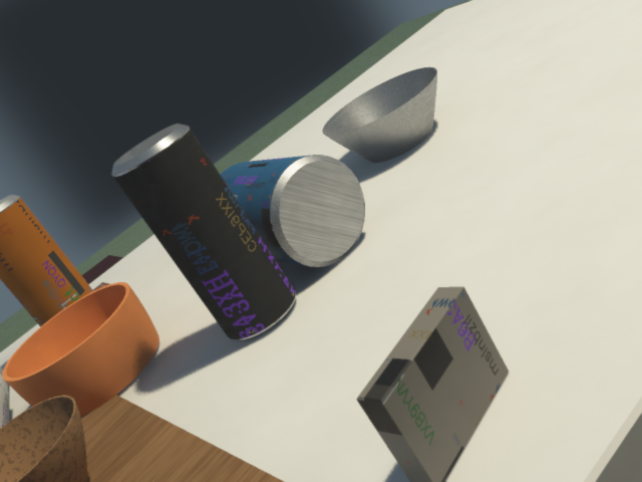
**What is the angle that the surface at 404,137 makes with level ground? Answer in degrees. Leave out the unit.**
60

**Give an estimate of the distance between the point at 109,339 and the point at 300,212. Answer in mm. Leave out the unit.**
152

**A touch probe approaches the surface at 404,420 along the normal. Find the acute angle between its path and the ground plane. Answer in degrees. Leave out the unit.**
0

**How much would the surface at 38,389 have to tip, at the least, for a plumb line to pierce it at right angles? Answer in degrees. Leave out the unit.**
87

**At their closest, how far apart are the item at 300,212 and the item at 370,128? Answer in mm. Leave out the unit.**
60

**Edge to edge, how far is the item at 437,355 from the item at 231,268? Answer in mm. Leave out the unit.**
163

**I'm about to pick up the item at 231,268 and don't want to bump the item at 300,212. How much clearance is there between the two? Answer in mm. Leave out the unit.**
5

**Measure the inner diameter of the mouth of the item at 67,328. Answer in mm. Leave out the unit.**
98

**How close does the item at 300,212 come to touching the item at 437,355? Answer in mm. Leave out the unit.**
173

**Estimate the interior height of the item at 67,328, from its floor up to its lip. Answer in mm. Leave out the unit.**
40

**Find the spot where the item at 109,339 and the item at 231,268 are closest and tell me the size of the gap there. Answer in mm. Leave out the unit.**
62

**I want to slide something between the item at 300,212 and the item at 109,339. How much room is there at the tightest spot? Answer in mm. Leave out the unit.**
72

